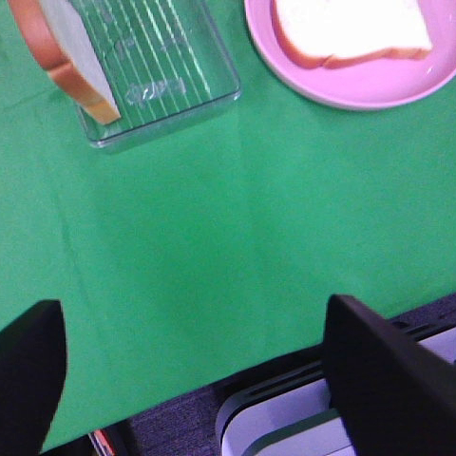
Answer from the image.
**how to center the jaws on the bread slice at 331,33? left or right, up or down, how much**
Right by 12.7 cm and up by 6.8 cm

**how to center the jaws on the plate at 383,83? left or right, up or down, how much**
Right by 17.7 cm and up by 2.6 cm

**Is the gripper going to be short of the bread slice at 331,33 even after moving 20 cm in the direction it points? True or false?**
True

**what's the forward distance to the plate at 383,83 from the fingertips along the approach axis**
33.6 cm

